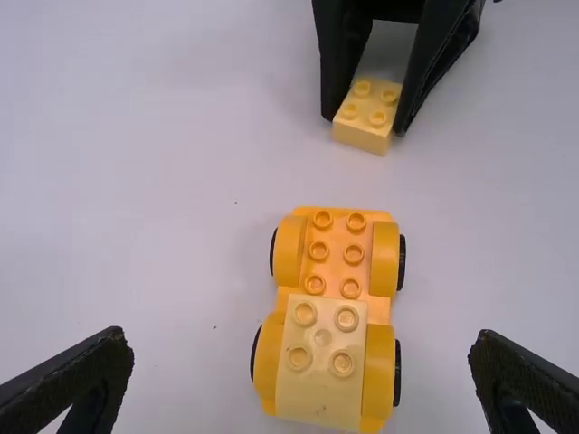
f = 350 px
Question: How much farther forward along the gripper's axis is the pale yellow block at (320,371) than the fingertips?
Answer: 21 millimeters more.

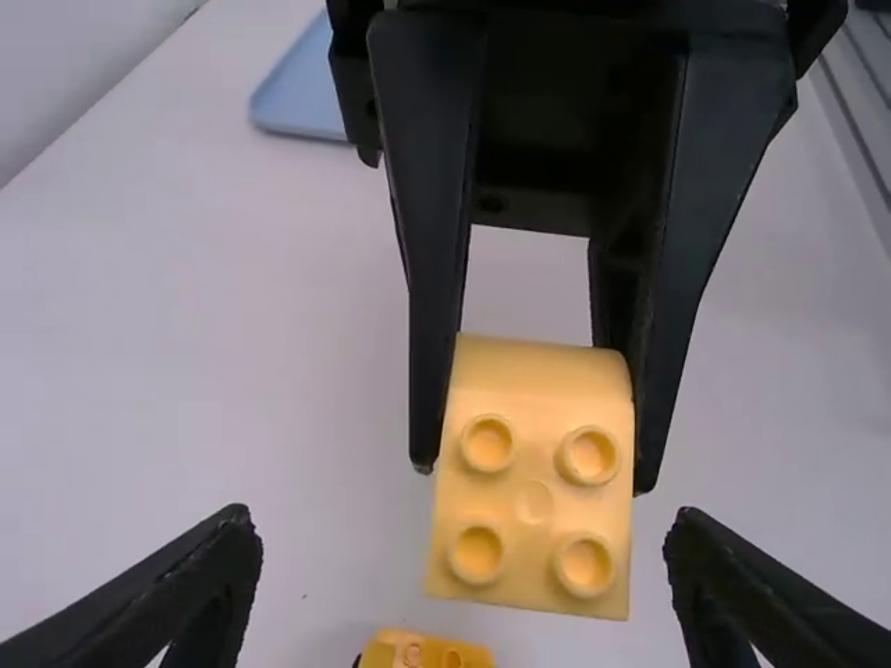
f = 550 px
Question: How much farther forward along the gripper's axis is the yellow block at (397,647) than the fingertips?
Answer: 71 millimeters more.

